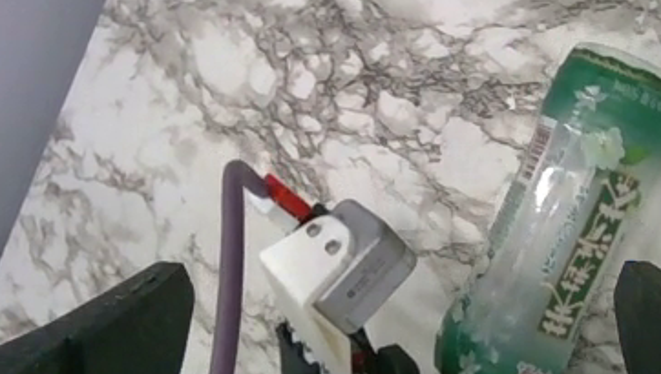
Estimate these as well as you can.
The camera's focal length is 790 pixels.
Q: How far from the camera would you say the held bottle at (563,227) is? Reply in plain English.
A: Looks like 34.6cm.
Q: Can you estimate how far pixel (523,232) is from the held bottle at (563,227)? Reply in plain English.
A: Somewhere around 2.0cm.
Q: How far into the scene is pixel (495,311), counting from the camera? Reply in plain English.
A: Pixel (495,311) sits about 36.1cm away.
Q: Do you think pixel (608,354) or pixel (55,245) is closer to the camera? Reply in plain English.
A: pixel (608,354)
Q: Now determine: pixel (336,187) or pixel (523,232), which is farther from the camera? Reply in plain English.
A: Pixel (336,187), I'd say.
